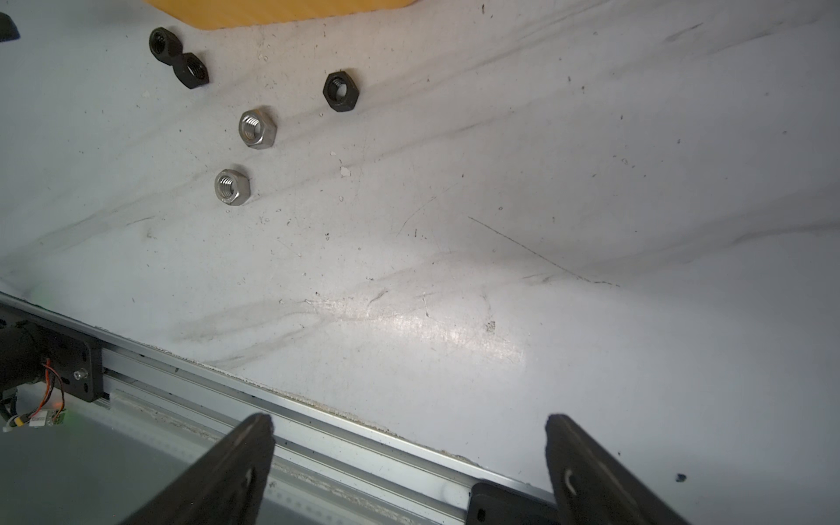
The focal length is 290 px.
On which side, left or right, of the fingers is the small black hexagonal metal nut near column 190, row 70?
left
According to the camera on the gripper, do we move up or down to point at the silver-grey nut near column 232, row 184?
up
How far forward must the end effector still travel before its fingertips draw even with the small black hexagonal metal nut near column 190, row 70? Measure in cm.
roughly 20.3cm
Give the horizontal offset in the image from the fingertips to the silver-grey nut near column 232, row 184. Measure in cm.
left by 14.8cm
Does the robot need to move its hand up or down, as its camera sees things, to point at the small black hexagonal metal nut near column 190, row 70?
up
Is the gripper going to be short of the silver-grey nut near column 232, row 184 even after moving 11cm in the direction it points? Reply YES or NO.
YES
